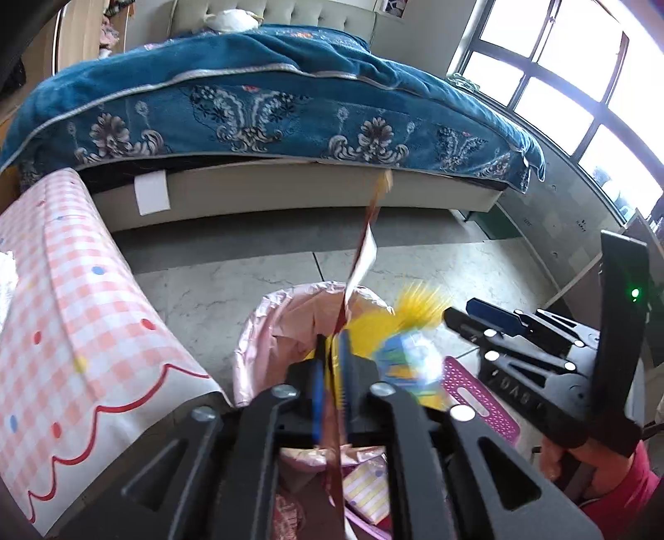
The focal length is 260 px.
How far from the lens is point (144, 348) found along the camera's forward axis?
15.1cm

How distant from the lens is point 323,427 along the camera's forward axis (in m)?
0.068

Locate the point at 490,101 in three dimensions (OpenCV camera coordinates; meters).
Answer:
(1.225, -1.373, 1.316)

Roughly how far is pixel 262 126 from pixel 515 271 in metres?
1.290

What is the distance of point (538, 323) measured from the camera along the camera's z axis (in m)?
0.149

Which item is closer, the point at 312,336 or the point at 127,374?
the point at 127,374

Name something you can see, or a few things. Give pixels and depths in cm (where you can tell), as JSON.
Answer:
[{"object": "pink perforated basket", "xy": [477, 398], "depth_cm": 41.2}, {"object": "net", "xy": [398, 344]}, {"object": "blue cover", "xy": [248, 96], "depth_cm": 36.9}, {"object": "pink checked tablecloth table", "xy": [62, 312]}, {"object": "bin", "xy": [265, 315], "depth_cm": 34.4}]

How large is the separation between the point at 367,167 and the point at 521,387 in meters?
0.662

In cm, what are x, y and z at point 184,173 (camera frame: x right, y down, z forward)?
(-33.1, -24.0, 47.1)

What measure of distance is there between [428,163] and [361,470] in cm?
77.8

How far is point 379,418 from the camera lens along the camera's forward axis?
2.77 inches

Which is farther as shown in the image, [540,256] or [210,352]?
[540,256]

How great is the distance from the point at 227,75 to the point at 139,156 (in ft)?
0.797

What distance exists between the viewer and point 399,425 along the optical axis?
60 mm

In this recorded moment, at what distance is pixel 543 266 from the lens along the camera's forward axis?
122.8cm

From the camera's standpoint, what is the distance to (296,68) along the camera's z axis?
0.350 metres

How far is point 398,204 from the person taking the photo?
0.824m

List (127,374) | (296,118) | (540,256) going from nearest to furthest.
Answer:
1. (127,374)
2. (296,118)
3. (540,256)
